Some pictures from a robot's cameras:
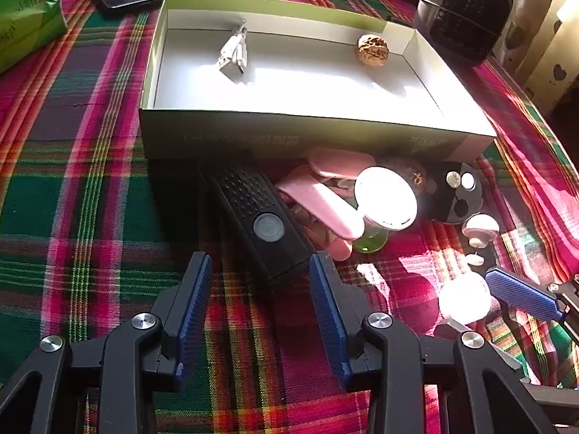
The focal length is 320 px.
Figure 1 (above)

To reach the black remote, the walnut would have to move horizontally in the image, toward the left.
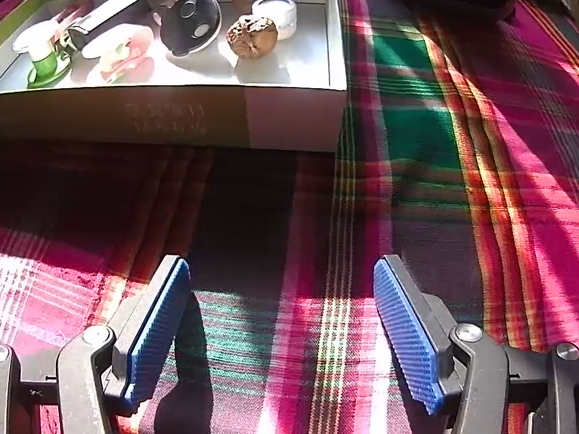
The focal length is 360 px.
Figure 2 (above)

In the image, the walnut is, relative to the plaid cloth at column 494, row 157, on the left.
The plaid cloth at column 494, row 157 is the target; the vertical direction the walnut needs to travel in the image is down.
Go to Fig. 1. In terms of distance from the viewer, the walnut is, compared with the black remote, farther.
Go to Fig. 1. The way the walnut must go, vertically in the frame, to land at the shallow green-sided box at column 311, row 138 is down.
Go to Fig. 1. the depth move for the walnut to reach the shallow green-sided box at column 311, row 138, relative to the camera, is closer
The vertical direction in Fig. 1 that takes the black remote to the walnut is up.
